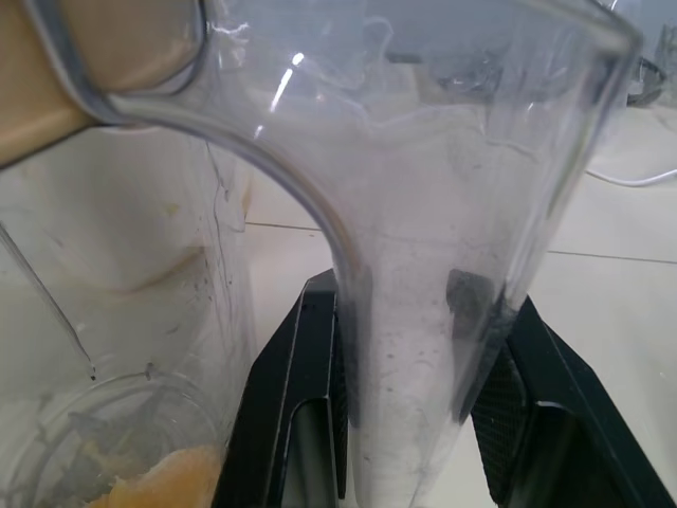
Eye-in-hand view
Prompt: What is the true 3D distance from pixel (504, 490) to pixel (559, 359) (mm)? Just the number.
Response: 23

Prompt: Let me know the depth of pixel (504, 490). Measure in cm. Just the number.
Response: 6.6

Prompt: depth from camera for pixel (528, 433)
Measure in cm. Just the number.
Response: 6.0

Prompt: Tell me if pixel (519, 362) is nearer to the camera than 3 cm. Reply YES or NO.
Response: NO

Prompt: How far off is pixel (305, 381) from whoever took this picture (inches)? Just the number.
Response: 2.4

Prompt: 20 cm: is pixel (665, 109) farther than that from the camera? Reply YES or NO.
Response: YES

